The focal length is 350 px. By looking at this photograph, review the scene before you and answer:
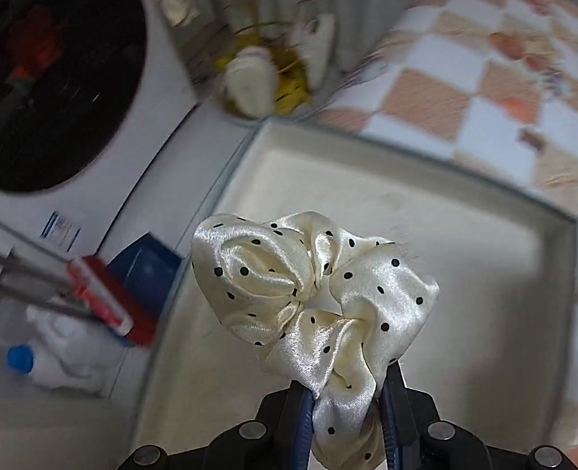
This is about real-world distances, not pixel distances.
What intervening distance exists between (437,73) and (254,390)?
0.280 meters

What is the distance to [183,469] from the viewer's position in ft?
0.216

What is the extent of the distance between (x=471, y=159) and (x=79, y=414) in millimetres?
821

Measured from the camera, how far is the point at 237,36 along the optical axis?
3.616 feet

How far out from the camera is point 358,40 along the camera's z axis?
0.856m

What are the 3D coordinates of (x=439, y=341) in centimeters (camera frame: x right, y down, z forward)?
(8.3, 5.9, 17.6)

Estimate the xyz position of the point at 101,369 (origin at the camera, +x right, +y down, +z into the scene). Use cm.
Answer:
(-47.6, 30.7, 72.6)

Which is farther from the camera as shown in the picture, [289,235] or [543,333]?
[543,333]

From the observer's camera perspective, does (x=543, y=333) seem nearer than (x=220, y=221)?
No

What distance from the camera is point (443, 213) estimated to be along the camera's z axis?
205mm

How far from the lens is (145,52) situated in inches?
27.93

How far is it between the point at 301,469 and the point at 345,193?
0.572 ft

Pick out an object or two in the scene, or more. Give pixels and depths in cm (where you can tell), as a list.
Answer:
- washing machine [39, 68]
- open cream box [515, 295]: 18.0 cm

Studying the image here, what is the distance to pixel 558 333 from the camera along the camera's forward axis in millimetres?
148

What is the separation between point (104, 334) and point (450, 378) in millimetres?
750

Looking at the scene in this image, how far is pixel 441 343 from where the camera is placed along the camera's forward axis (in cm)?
17.5

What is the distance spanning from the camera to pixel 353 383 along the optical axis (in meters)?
0.092

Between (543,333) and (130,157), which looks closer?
(543,333)
